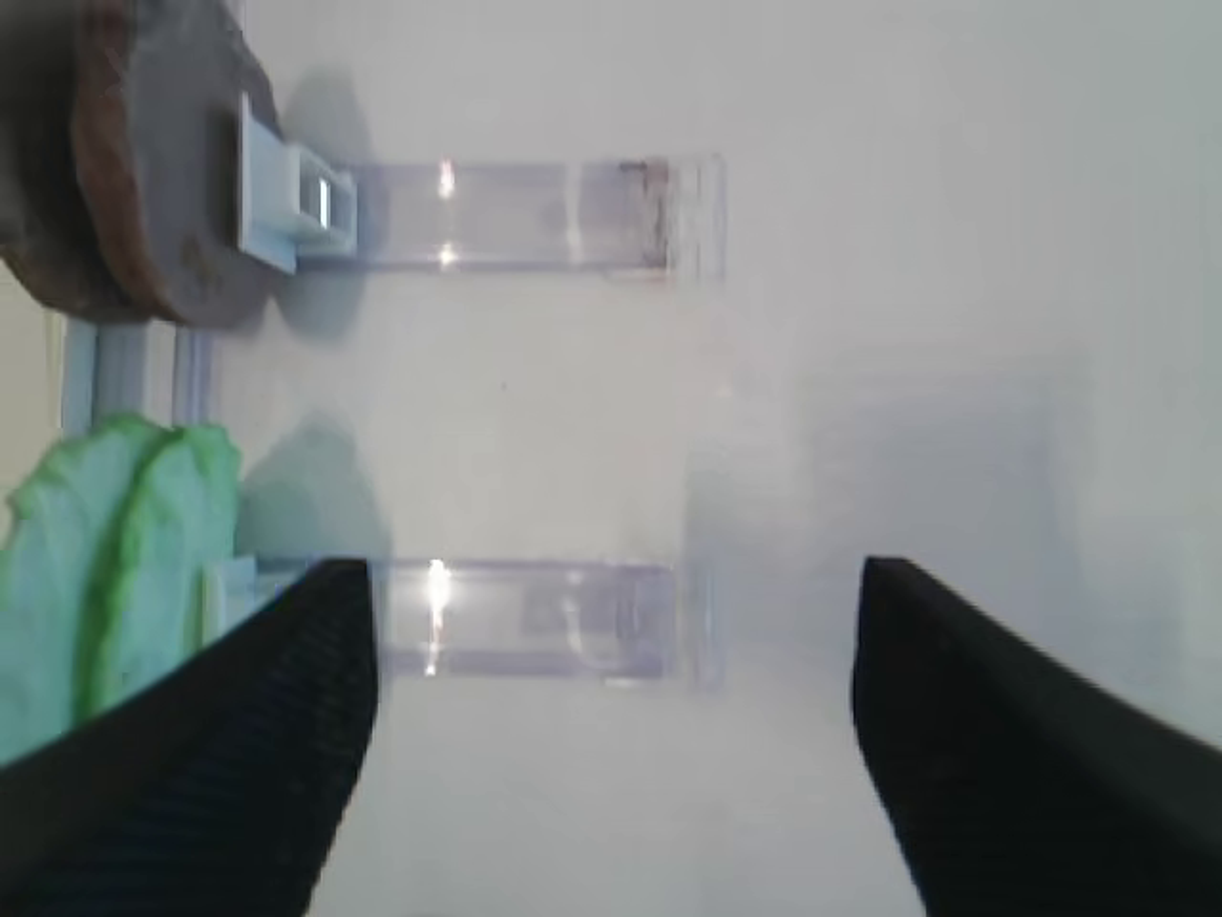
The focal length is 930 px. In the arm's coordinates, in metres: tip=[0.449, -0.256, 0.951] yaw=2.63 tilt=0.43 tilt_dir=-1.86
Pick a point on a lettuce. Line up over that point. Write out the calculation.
Lettuce: at (105, 554)
Where the gripper would land: (663, 531)
Offset right in the picture ≈ -0.121 m
Offset up in the picture ≈ 0.000 m
Picture right, in the arm's axes = (cos(yaw), sin(yaw)) = (cos(2.63), sin(2.63)) = (-0.872, 0.490)
Picture up, in the arm's axes = (-sin(yaw), cos(yaw)) = (-0.490, -0.872)
Move = offset right * picture right + offset up * picture up = -0.121 * (-0.872, 0.490) + 0.000 * (-0.490, -0.872) = (0.106, -0.059) m
Goal = tip + move = (0.449, -0.256) + (0.106, -0.059) = (0.555, -0.315) m
Length of the move = sqrt(0.106^2 + (-0.059)^2) = 0.121 m
Lined up already (within 0.02 m)? 0.121 >= 0.02, so no
